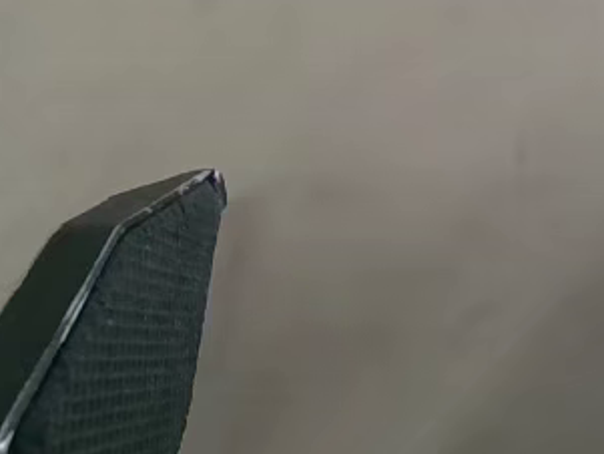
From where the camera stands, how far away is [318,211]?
0.360 feet

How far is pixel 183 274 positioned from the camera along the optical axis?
92mm

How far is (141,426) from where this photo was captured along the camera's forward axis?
80 mm

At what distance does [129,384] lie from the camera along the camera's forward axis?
3.05 inches

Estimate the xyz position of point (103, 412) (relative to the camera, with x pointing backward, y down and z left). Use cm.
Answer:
(-7.3, 1.6, 1.6)

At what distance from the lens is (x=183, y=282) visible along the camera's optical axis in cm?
9.2

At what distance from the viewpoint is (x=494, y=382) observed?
0.095m

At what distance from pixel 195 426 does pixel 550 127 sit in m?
0.063

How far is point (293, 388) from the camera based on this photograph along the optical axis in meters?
0.099

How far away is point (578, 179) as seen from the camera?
0.107 meters

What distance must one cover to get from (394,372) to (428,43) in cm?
5.3

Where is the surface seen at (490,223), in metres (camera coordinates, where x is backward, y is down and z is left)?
(-0.106, 0.000, -0.026)

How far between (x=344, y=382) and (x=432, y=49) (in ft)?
0.179

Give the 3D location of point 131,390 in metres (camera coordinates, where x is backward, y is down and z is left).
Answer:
(-0.078, 0.015, 0.015)

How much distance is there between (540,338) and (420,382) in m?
0.016

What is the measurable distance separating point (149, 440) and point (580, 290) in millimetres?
53

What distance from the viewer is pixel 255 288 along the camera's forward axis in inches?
4.14
